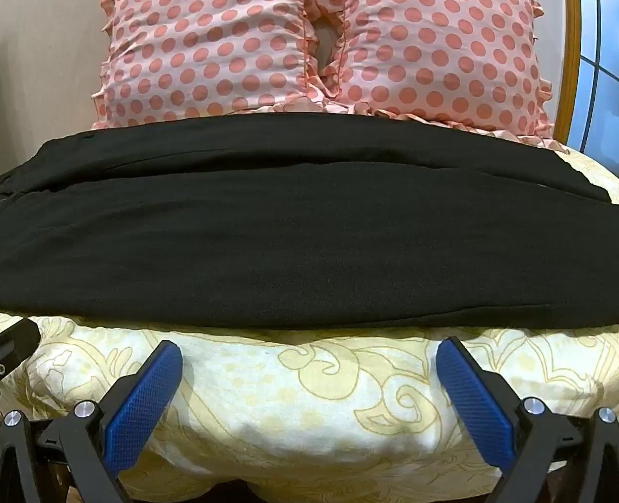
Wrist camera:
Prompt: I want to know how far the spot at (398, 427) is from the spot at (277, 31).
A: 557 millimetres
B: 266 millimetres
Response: A: 557 millimetres

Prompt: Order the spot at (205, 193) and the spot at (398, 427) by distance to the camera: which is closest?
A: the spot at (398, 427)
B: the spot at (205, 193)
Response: A: the spot at (398, 427)

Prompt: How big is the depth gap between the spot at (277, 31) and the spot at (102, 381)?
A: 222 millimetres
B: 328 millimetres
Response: B: 328 millimetres

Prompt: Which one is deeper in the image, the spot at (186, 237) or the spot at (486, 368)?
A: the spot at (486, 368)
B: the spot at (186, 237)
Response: B: the spot at (186, 237)

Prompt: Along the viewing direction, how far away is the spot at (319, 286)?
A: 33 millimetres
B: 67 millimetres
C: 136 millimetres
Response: C: 136 millimetres

